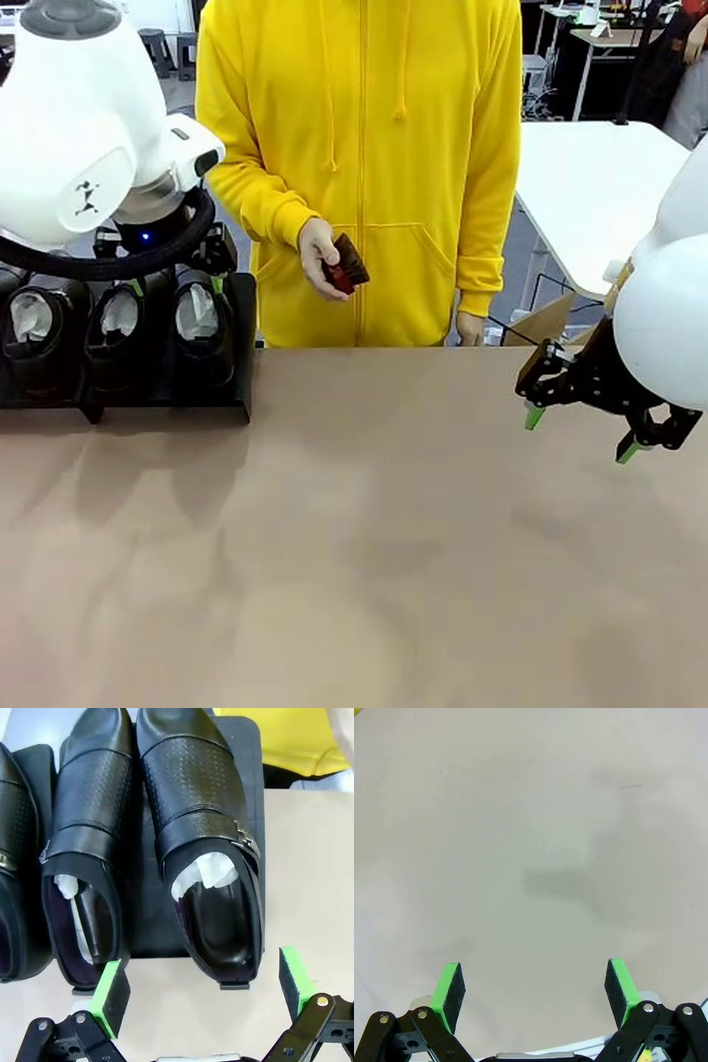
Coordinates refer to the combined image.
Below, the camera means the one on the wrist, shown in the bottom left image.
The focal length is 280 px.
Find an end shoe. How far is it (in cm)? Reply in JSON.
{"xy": [201, 839], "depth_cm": 18.1}
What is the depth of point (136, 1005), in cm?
36.2
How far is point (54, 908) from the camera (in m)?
0.223
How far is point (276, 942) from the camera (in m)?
0.360
